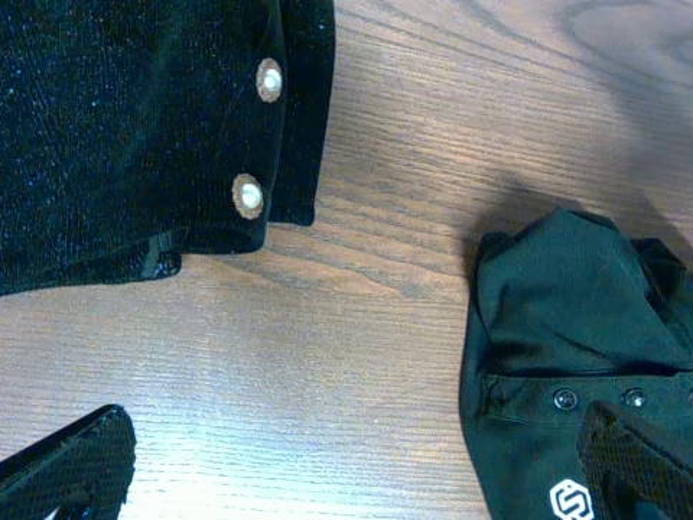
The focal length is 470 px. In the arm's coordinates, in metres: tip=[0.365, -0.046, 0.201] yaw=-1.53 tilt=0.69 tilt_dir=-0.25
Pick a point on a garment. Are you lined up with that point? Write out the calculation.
Garment: at (104, 124)
Going straight down, the gripper lands at: (267, 377)
Gap right in the picture: about -0.097 m
Gap up in the picture: about 0.134 m
Picture right, in the arm's axes = (cos(yaw), sin(yaw)) = (cos(-1.53), sin(-1.53)) = (0.041, -0.999)
Picture up, in the arm's axes = (-sin(yaw), cos(yaw)) = (0.999, 0.041)
Move = gap right * picture right + gap up * picture up = -0.097 * (0.041, -0.999) + 0.134 * (0.999, 0.041) = (0.130, 0.102) m
Goal = tip + move = (0.365, -0.046) + (0.130, 0.102) = (0.495, 0.056) m
Distance to move = sqrt(0.130^2 + 0.102^2) = 0.165 m
Lined up (within 0.02 m)? 0.165 >= 0.02, so no
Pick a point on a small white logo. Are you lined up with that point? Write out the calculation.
Small white logo: at (569, 497)
Going straight down, the gripper lands at: (267, 377)
Gap right in the picture: about 0.186 m
Gap up in the picture: about -0.073 m
Picture right, in the arm's axes = (cos(yaw), sin(yaw)) = (cos(-1.53), sin(-1.53)) = (0.041, -0.999)
Picture up, in the arm's axes = (-sin(yaw), cos(yaw)) = (0.999, 0.041)
Move = gap right * picture right + gap up * picture up = 0.186 * (0.041, -0.999) + (-0.073) * (0.999, 0.041) = (-0.065, -0.189) m
Goal = tip + move = (0.365, -0.046) + (-0.065, -0.189) = (0.300, -0.235) m
Distance to move = sqrt((-0.065)^2 + (-0.189)^2) = 0.200 m
Lined up (within 0.02 m)? 0.200 >= 0.02, so no
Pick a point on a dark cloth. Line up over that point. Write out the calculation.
Dark cloth: at (592, 325)
Going straight down, the gripper lands at: (267, 377)
Gap right in the picture: about 0.196 m
Gap up in the picture: about 0.033 m
Picture right, in the arm's axes = (cos(yaw), sin(yaw)) = (cos(-1.53), sin(-1.53)) = (0.041, -0.999)
Picture up, in the arm's axes = (-sin(yaw), cos(yaw)) = (0.999, 0.041)
Move = gap right * picture right + gap up * picture up = 0.196 * (0.041, -0.999) + 0.033 * (0.999, 0.041) = (0.041, -0.194) m
Goal = tip + move = (0.365, -0.046) + (0.041, -0.194) = (0.406, -0.240) m
Distance to move = sqrt(0.041^2 + (-0.194)^2) = 0.198 m
Lined up before moving (within 0.02 m)? 0.198 >= 0.02, so no
